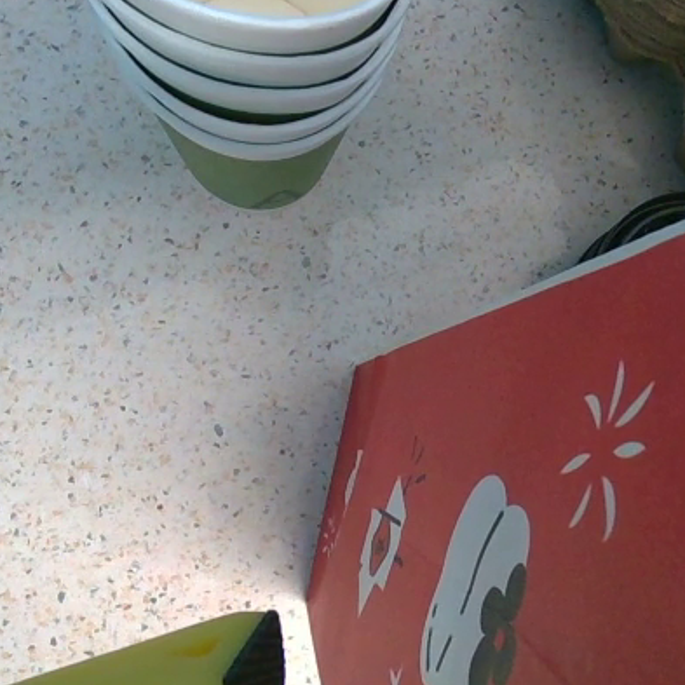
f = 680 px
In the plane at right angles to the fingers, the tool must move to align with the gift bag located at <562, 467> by 1 inch to the right and 1 inch up.
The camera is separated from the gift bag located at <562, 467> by 3 inches.
